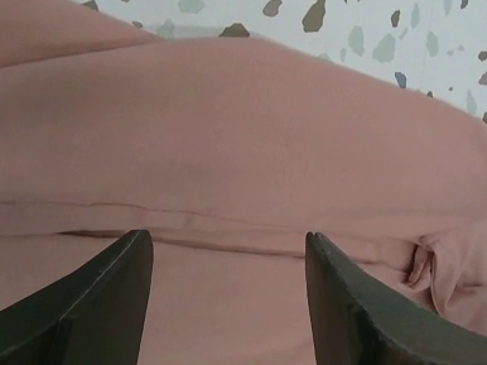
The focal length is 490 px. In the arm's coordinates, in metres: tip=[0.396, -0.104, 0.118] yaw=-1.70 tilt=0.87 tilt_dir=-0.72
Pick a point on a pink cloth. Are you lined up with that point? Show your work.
Pink cloth: pixel (14, 119)
Going straight down, the gripper lands at: (116, 182)
Error right in the image ≈ -0.043 m
Error up in the image ≈ 0.032 m
Image right, in the arm's axes = (cos(yaw), sin(yaw)) = (cos(-1.70), sin(-1.70)) = (-0.129, -0.992)
Image up, in the arm's axes = (-sin(yaw), cos(yaw)) = (0.992, -0.129)
Move = error right * image right + error up * image up = -0.043 * (-0.129, -0.992) + 0.032 * (0.992, -0.129) = (0.037, 0.039) m
Goal = tip + move = (0.396, -0.104) + (0.037, 0.039) = (0.433, -0.065) m
Distance to move = sqrt(0.037^2 + 0.039^2) = 0.054 m
Lined up (within 0.02 m)? 0.054 >= 0.02, so no
